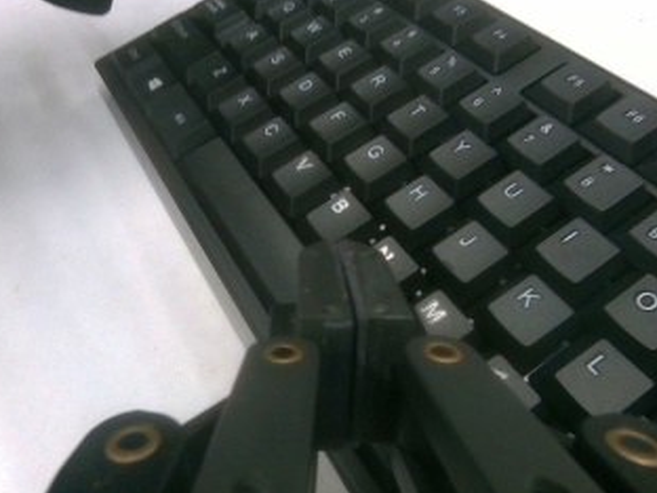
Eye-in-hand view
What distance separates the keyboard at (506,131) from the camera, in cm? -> 13.4 centimeters
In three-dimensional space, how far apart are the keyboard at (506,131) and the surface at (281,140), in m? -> 0.066 meters
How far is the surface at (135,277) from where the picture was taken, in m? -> 0.145 meters
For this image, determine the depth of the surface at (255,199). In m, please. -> 0.133 meters
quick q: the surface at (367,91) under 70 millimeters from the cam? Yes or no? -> no
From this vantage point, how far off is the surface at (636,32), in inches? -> 7.0 inches
